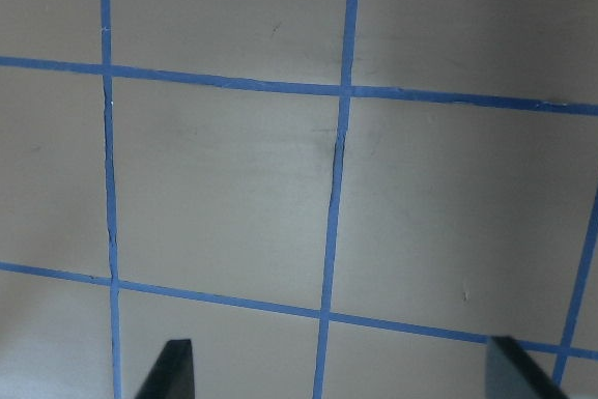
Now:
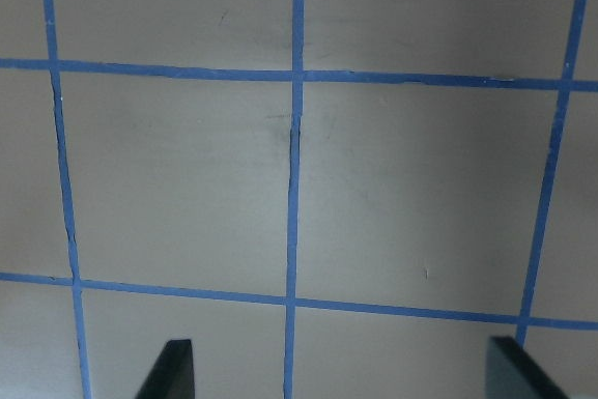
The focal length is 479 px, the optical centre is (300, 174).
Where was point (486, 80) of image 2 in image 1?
[538, 103]
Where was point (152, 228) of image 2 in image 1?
[192, 234]
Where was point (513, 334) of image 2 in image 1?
[552, 364]
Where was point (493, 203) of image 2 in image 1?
[539, 229]
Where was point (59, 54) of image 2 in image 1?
[112, 59]
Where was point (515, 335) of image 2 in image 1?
[554, 365]
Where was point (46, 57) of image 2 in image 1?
[99, 62]
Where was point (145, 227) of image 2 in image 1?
[185, 232]
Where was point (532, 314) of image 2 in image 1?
[573, 344]
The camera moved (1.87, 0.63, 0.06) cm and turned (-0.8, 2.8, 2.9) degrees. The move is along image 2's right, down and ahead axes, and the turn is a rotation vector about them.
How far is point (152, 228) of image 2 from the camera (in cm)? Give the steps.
Match in image 1: (192, 234)
Lens distortion: small
Without the rotation = (192, 234) rotated by (0.8, -2.8, -2.9) degrees = (170, 234)
Parallax in x = 170 − 152 = 18 px
Pixels from centre = 170 − 300 = -130 px
Depth = (focal length × move right − pixels from centre × move ahead) ÷ parallax = (479 × 1.87 − (-130) × 0.06) ÷ 18 = (895.73 − (-7.8)) ÷ 18 = 903.53 ÷ 18 = 50.2 cm
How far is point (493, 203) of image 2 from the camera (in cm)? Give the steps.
Match in image 1: (539, 229)
Lens distortion: small
Without the rotation = (539, 229) rotated by (0.8, -2.8, -2.9) degrees = (512, 210)
Parallax in x = 512 − 493 = 19 px
Pixels from centre = 512 − 300 = 212 px
Depth = (focal length × move right − pixels from centre × move ahead) ÷ parallax = (479 × 1.87 − 212 × 0.06) ÷ 19 = (895.73 − 12.72) ÷ 19 = 883.01 ÷ 19 = 46.5 cm
